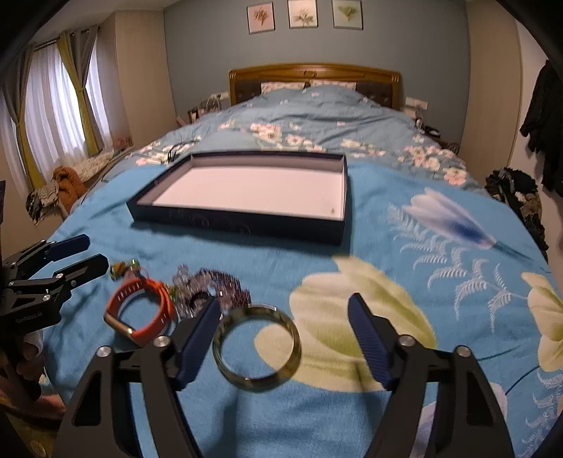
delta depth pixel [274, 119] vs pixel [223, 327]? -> 74.9 cm
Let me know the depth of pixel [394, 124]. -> 93.4 cm
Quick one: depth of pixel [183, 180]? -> 35.3 cm
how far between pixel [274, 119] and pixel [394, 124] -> 65.4 cm
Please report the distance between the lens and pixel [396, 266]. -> 18.7 cm
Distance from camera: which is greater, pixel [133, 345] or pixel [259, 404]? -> pixel [133, 345]
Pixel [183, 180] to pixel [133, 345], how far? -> 30.2 cm
